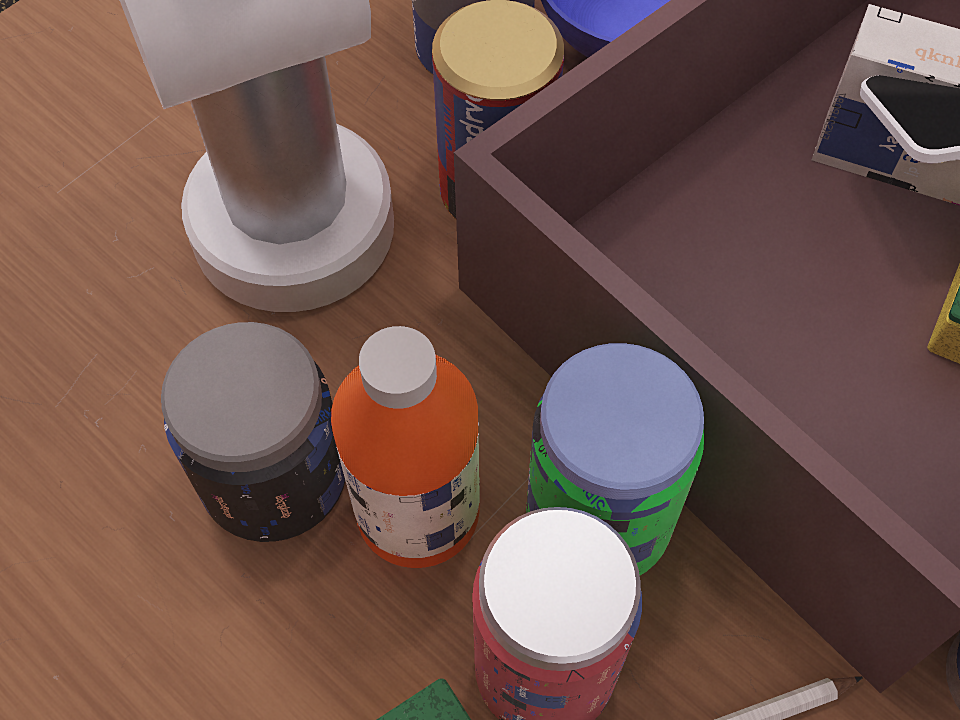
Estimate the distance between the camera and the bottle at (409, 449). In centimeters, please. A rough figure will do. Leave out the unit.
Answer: 48
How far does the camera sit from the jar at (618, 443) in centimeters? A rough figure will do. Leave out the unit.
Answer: 48
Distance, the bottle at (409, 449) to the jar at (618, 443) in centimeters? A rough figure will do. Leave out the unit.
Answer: 9
